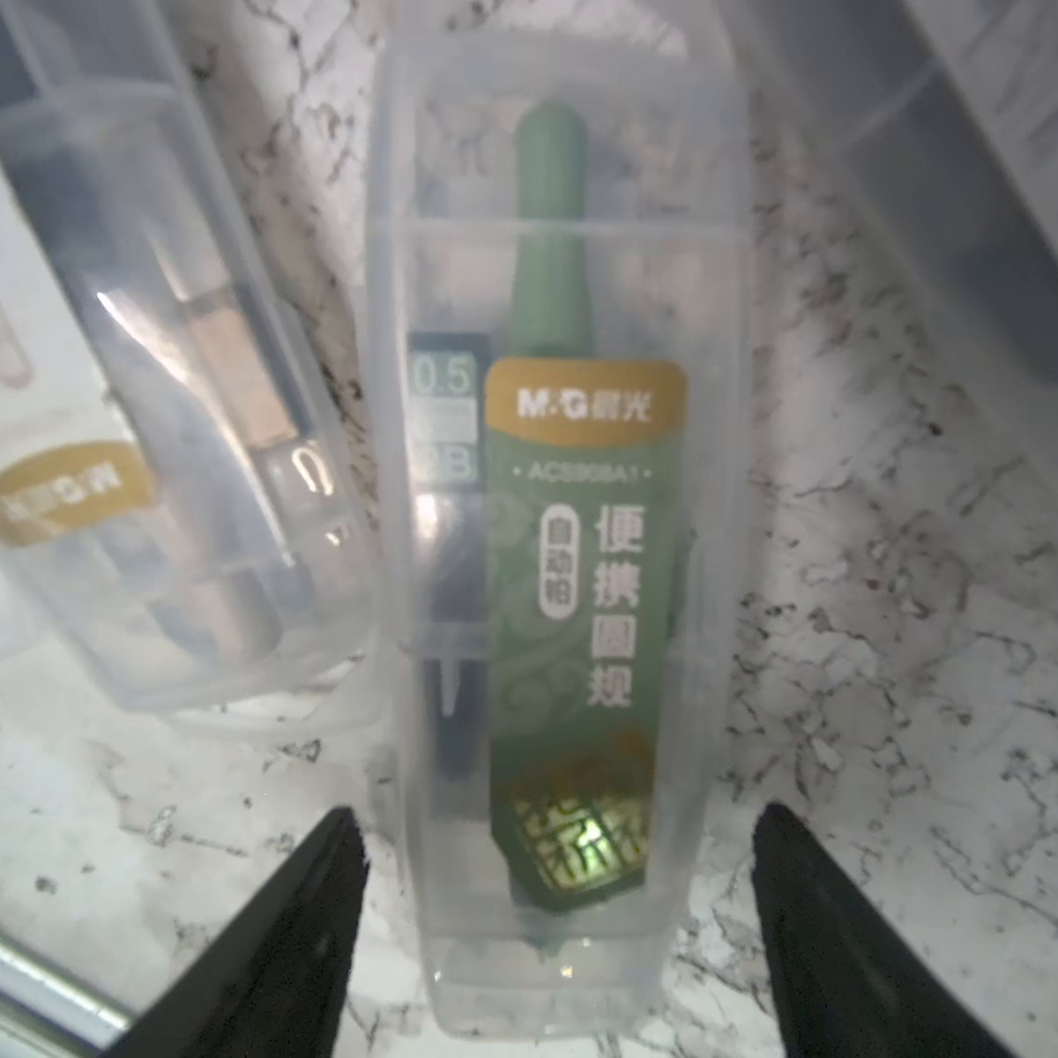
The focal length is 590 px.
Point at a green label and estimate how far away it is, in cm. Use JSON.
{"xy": [556, 549], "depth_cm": 7.0}
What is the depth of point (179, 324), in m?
0.069
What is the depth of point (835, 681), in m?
0.097
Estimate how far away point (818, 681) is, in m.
0.097
